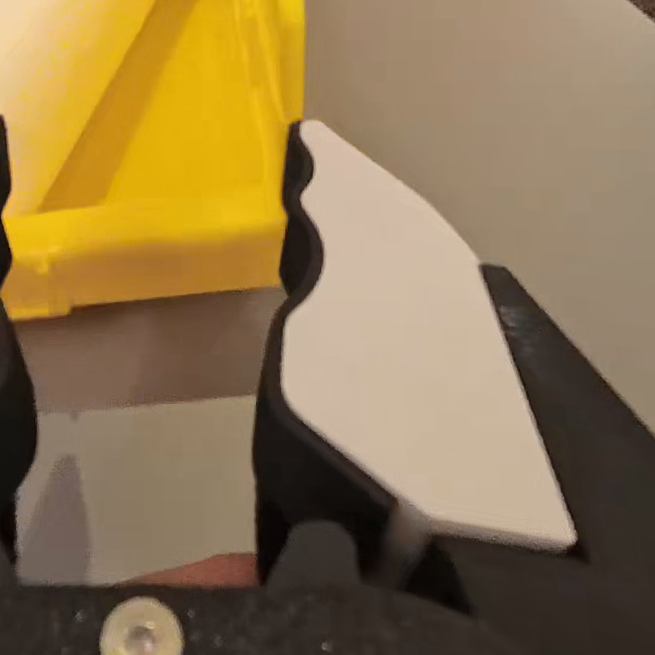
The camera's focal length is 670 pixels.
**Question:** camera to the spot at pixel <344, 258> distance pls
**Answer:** I'd say 0.095 metres.

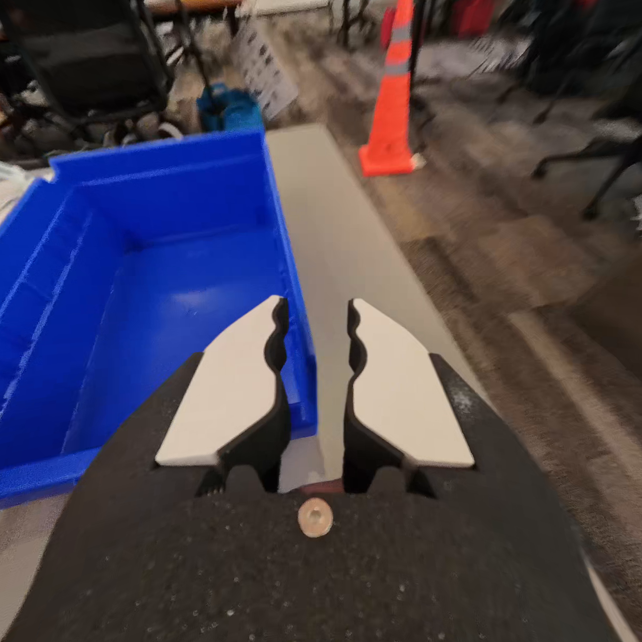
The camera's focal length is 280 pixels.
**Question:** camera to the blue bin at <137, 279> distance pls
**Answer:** I'd say 0.316 metres.

